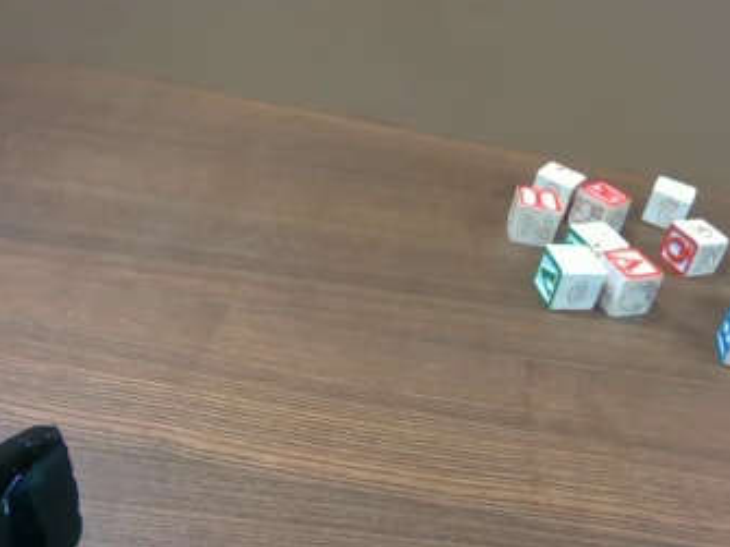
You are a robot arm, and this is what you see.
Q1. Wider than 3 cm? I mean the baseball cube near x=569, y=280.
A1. Yes.

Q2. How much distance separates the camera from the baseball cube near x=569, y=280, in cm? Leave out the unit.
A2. 42.2

